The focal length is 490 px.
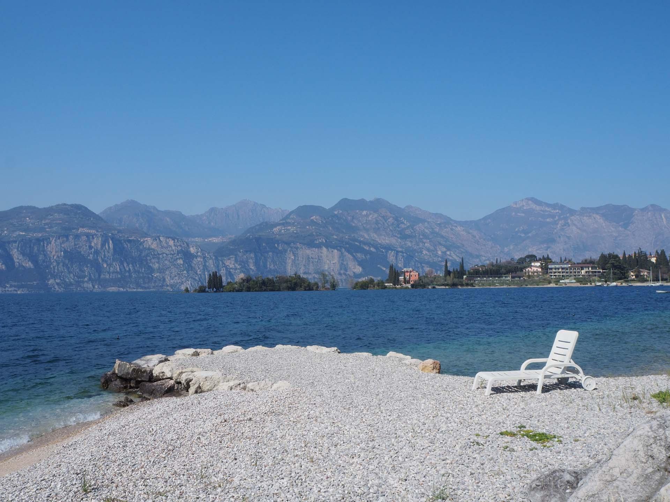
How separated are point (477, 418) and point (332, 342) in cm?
2198

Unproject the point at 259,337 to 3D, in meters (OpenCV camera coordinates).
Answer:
(-5.38, 6.20, 34.78)

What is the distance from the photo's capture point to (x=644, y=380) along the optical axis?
43.8ft

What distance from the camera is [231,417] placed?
10711 mm

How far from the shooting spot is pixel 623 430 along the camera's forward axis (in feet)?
27.3

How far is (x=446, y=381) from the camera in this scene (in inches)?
556

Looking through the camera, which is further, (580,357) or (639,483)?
(580,357)

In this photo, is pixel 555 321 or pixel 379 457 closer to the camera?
pixel 379 457

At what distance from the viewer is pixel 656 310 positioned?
5116 centimetres

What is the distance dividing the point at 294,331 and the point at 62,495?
103 ft

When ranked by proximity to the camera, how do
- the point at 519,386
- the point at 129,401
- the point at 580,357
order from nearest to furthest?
1. the point at 519,386
2. the point at 129,401
3. the point at 580,357

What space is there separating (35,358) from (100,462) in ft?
72.3

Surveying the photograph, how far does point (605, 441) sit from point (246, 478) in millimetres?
5637

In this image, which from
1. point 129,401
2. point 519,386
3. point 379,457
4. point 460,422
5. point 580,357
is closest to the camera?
point 379,457

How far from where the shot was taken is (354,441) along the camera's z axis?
8445 mm

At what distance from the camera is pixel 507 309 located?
193ft

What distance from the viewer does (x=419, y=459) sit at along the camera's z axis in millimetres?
7410

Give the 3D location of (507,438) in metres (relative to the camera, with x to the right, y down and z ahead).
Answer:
(2.88, 3.13, 8.12)

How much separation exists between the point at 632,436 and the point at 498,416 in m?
4.92

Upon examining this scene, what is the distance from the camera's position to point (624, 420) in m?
8.96

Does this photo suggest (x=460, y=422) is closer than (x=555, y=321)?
Yes

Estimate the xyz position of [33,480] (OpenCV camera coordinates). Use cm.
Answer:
(-527, 402, 852)

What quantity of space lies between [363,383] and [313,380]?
174 cm
